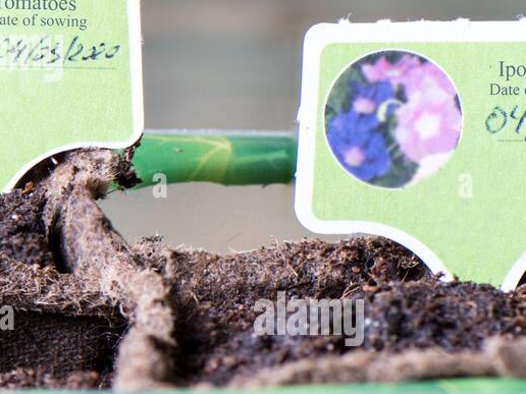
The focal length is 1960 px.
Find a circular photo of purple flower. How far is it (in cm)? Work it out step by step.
Location: (392, 118)
Edge pixels: (337, 160), (449, 77)
Apparent span = √((449 − 337)² + (160 − 77)²) = 139 px
Real span ≈ 2.0 cm
Distance = focal length × real span / apparent span = 1960 × 2.0 / 139 = 28.2 cm
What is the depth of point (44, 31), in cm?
29.0
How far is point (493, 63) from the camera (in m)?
0.277
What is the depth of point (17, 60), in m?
0.290
